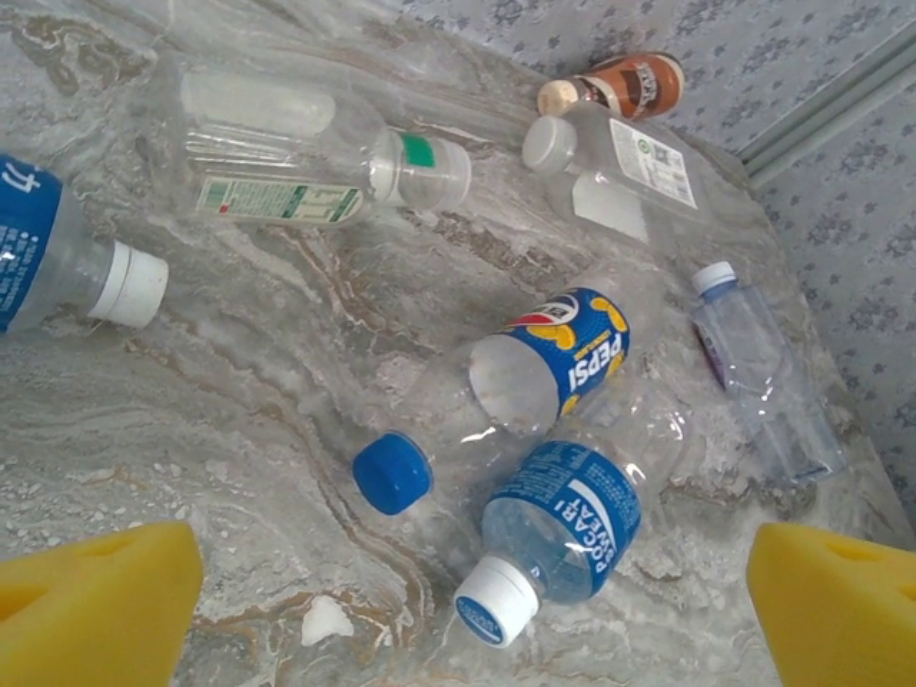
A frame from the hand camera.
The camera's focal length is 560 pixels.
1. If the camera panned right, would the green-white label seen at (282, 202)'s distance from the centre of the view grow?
yes
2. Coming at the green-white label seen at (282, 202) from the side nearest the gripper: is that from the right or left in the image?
right
